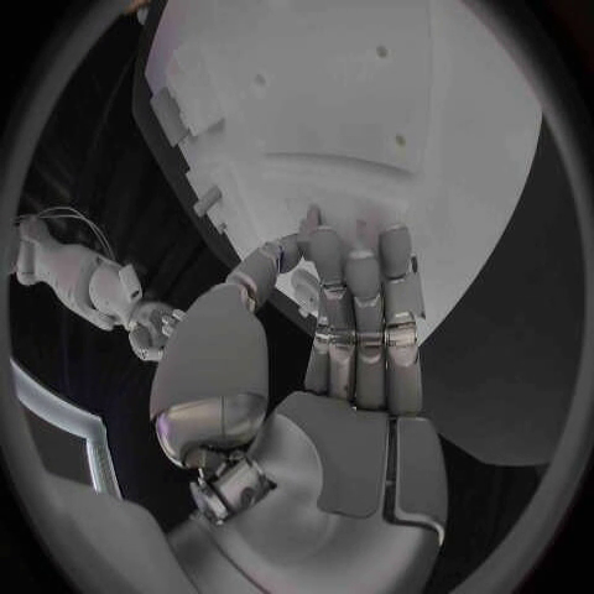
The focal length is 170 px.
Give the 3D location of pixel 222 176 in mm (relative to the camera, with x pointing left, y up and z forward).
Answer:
(87, 106, 159)

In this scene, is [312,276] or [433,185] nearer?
[433,185]

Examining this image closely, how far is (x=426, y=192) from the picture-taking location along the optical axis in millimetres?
65

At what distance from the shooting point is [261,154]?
4.52 inches

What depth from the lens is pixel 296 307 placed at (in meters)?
0.370

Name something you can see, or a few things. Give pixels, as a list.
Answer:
- board [408,111]

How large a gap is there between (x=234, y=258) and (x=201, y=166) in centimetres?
27.1

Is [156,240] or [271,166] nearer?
[271,166]

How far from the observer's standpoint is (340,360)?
9.1 cm

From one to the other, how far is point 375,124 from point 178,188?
53.0 cm

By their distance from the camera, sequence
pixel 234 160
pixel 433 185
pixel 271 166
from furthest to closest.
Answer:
1. pixel 234 160
2. pixel 271 166
3. pixel 433 185

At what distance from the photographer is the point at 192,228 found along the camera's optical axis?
1.066m

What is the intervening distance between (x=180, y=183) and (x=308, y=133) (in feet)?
1.445

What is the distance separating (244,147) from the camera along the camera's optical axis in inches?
4.72

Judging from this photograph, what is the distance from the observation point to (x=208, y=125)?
3.98 inches

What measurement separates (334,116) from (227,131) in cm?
11.0

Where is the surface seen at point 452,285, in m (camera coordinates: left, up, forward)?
(-0.096, 0.005, 0.083)

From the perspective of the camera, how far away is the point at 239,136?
11.4cm
